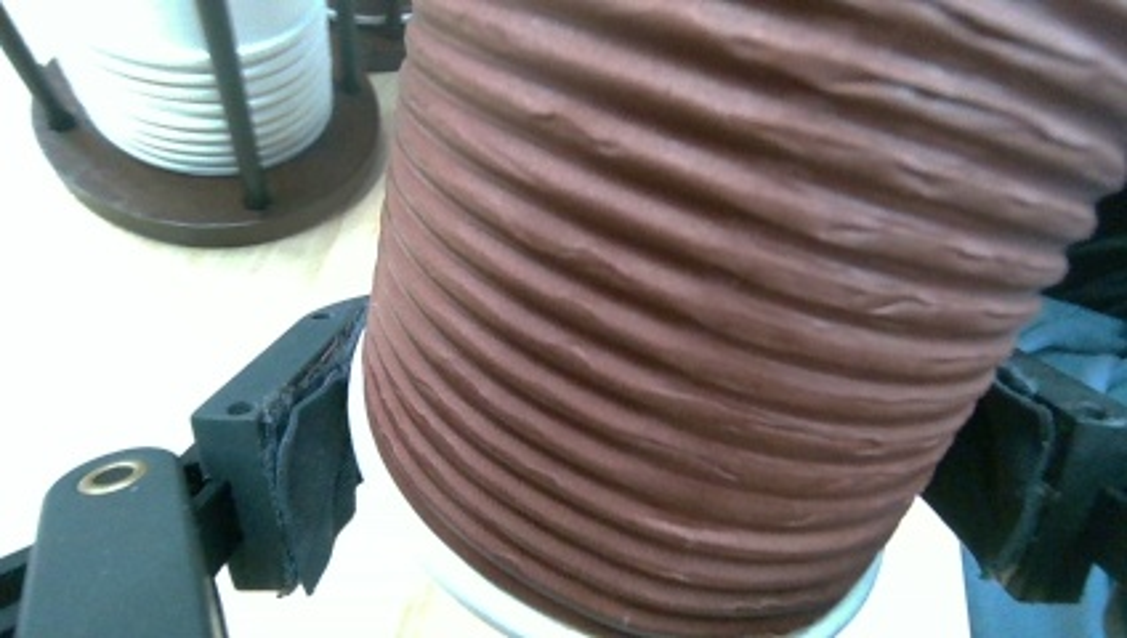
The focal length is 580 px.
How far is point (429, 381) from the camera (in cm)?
5.9
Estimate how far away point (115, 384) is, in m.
0.16
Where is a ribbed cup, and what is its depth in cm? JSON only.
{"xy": [718, 307], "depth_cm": 4.7}
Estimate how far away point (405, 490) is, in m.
0.07
